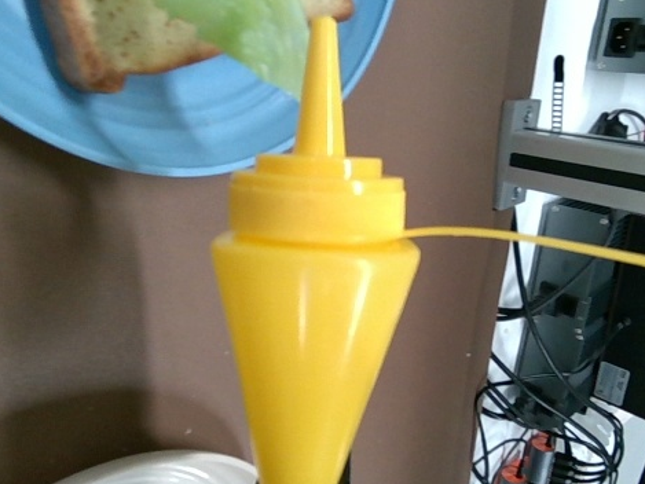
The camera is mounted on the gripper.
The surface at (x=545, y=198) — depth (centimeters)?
49.2 cm
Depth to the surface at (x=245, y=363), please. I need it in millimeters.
104 mm
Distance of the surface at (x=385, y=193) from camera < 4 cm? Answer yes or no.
No
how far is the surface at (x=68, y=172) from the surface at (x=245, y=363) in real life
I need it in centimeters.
11.9 cm
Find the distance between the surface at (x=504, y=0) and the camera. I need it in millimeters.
346 mm
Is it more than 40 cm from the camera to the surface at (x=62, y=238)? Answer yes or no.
No
